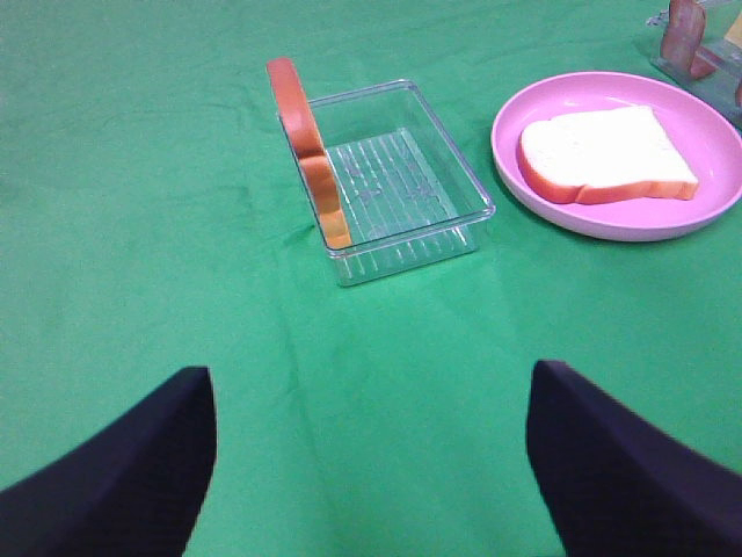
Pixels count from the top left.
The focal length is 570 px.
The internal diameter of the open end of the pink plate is 8 in.
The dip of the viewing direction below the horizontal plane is 52°.
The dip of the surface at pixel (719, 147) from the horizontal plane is 57°.
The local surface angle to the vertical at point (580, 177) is 87°.
